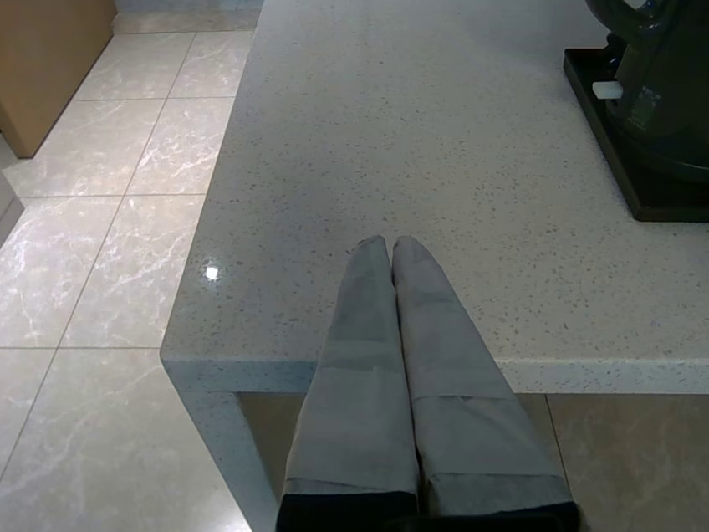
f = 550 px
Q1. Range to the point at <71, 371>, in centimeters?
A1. The camera sees the point at <71, 371> at a depth of 130.1 cm.

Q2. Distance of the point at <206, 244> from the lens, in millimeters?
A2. From the lens, the point at <206, 244> is about 402 mm away.

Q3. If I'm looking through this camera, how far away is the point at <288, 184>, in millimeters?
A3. Seen from the camera, the point at <288, 184> lies at a depth of 451 mm.

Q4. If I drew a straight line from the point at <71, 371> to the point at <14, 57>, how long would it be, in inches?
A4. The real-world distance between the point at <71, 371> and the point at <14, 57> is approximately 48.4 in.

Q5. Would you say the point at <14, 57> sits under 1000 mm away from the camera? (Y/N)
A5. N

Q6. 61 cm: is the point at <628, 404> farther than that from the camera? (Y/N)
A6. Y

